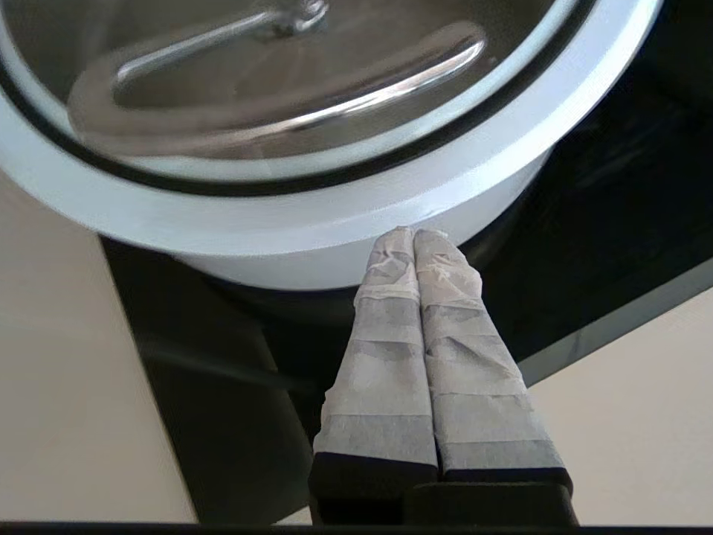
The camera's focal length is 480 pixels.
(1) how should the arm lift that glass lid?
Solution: Grip the curved metal handle firmly and lift straight up, keeping the glass level.
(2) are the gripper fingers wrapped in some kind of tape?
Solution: Yes, pale grey tape
(3) Depth ordering question: point (514, 119) in front of point (647, 183) relative to the camera?
Solution: yes
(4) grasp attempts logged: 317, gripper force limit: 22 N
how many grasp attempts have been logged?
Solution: 317 grasp attempts have been logged.
(5) The pot wall at (267, 271) is less than 50 cm from camera, true?
Solution: yes
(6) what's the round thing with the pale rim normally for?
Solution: Cooking food
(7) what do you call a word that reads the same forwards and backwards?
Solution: A palindrome
